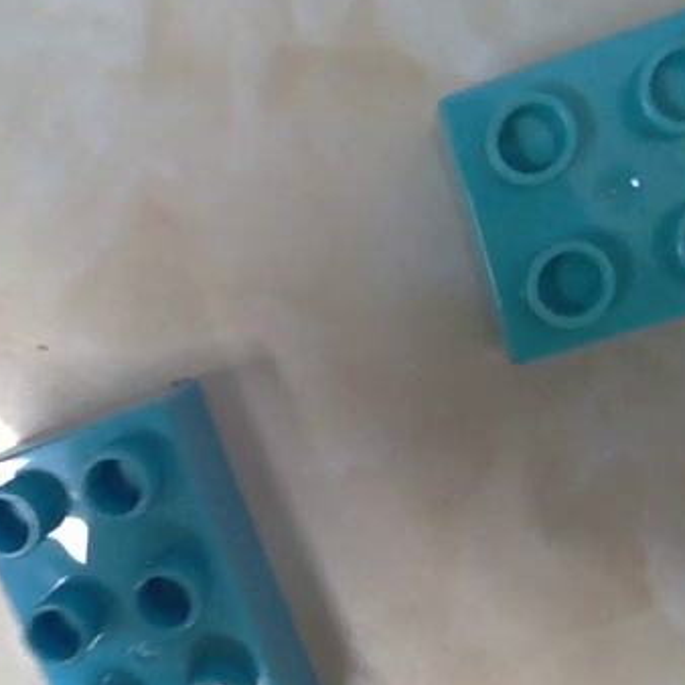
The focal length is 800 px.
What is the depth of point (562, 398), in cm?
11.2
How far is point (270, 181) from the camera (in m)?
0.111
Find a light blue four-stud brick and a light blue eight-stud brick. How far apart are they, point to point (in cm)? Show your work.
Light blue four-stud brick: pixel (617, 175), depth ~ 8.6 cm
Light blue eight-stud brick: pixel (153, 623), depth ~ 10.5 cm
Gap in the image plane ~ 7.5 cm
Depth gap = 10.5 - 8.6 = 1.9 cm
Distance = sqrt(gap in the image plane**2 + depth gap**2) = sqrt(7.5**2 + 1.9**2) = 7.7 cm
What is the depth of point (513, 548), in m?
0.118
